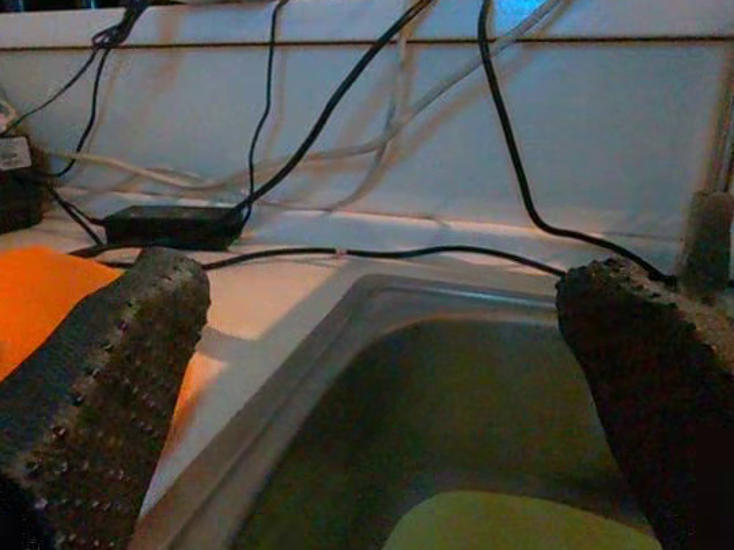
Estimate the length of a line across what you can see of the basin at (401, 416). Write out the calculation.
True size: about 18.1 cm
Edges: (391, 277), (409, 510)
Apparent size = sqrt((409 - 391)^2 + (510 - 277)^2) = 234 px
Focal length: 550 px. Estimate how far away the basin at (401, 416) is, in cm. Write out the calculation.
Distance from the camera = focal length * true size / apparent size = 550 * 18.1 / 234 = 42.5 cm
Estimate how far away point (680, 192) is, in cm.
42.7
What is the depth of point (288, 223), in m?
0.554
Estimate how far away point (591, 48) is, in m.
0.417
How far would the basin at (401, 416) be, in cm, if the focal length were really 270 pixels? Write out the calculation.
Distance from the camera = focal length * true size / apparent size = 270 * 18.1 / 234 = 20.9 cm
